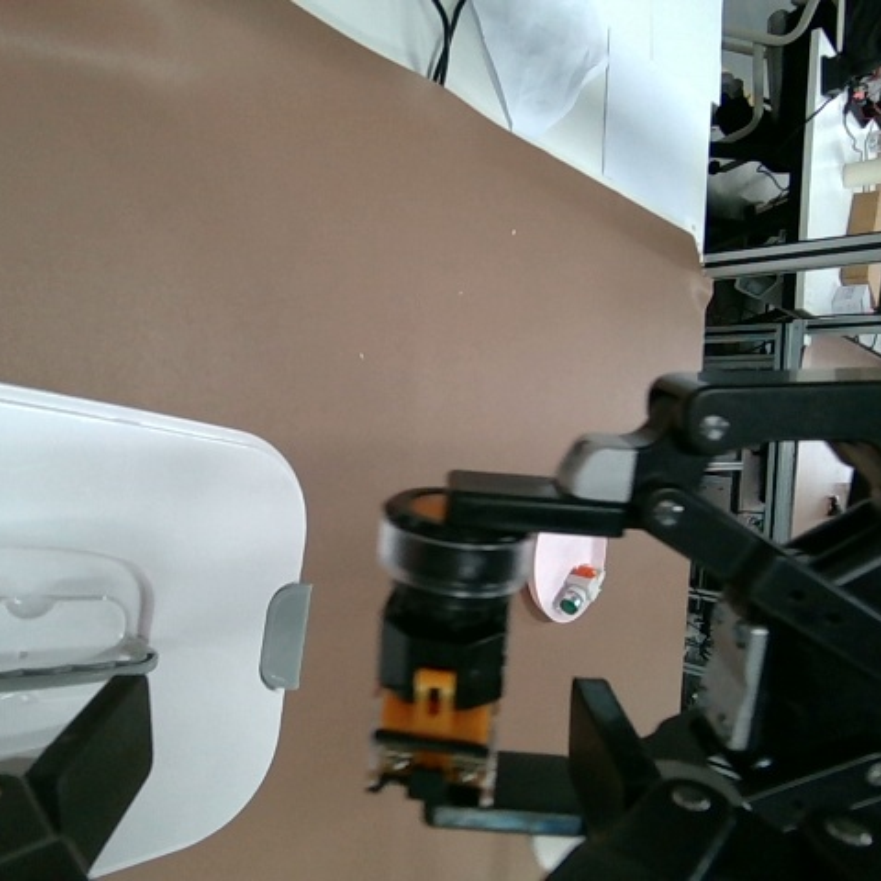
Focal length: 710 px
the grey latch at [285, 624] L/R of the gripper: Left
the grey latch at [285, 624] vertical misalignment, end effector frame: Down: 0.067 m
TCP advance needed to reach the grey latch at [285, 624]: 0.259 m
